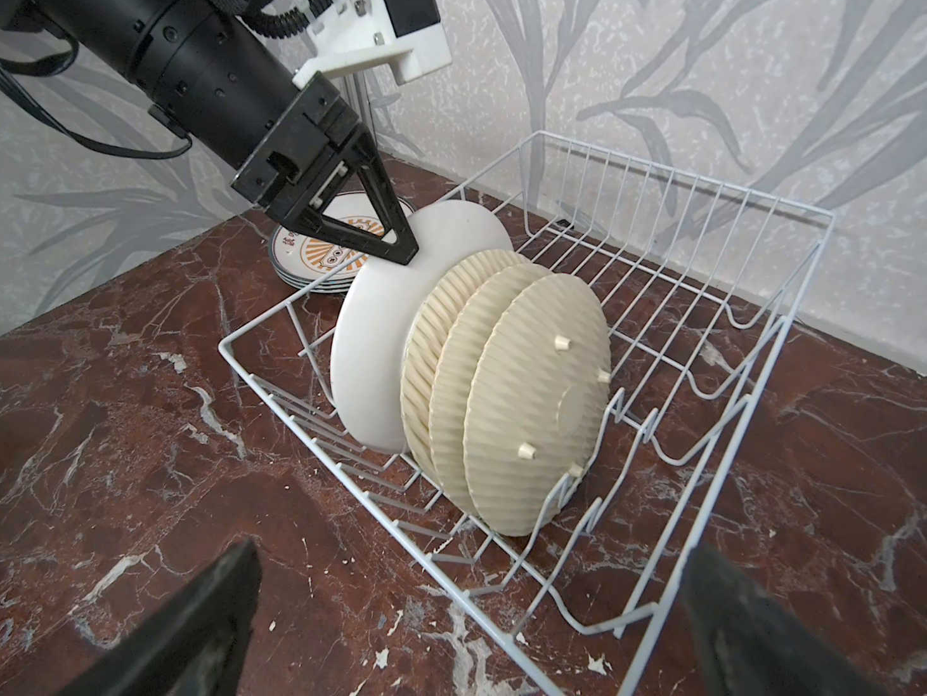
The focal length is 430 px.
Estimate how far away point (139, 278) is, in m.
0.592
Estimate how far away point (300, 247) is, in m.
0.583
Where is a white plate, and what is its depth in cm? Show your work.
Position in the image: (457, 229)
Opposite edges: (345, 427), (466, 201)
Apparent size = sqrt((466 - 345)^2 + (427 - 201)^2) = 256 px
Actual size ≈ 17.4 cm
Depth = focal length * actual size / apparent size = 430 * 17.4 / 256 = 29.2 cm
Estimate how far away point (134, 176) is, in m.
0.628
